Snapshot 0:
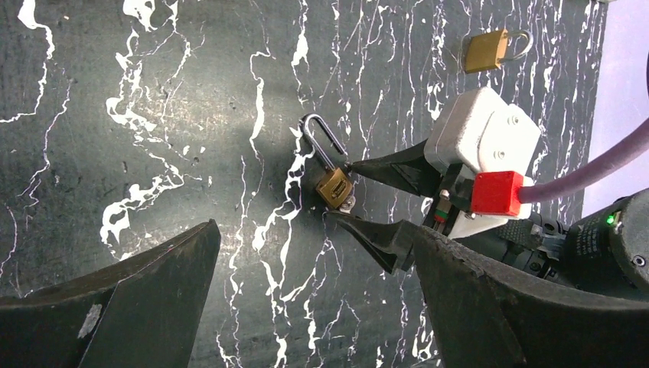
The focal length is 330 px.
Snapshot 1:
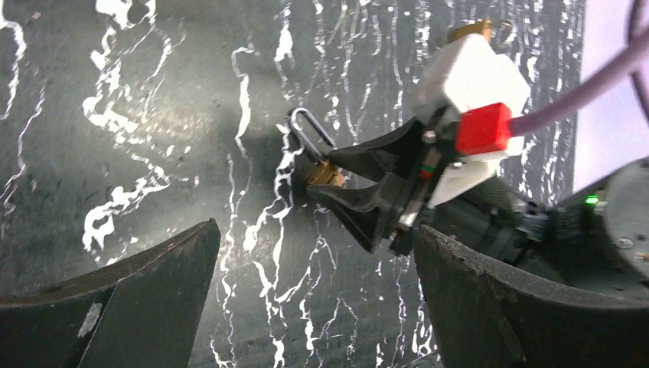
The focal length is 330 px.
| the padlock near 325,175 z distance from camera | 296 millimeters |
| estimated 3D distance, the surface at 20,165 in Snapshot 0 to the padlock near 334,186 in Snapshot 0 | 219 millimeters |
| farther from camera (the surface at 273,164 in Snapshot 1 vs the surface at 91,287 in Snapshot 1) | The surface at 273,164 in Snapshot 1 |
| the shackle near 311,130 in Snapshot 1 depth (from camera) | 298 millimeters |
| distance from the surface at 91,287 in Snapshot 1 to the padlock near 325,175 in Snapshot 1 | 232 millimeters |
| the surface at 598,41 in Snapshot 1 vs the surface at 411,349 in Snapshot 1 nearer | The surface at 411,349 in Snapshot 1 |
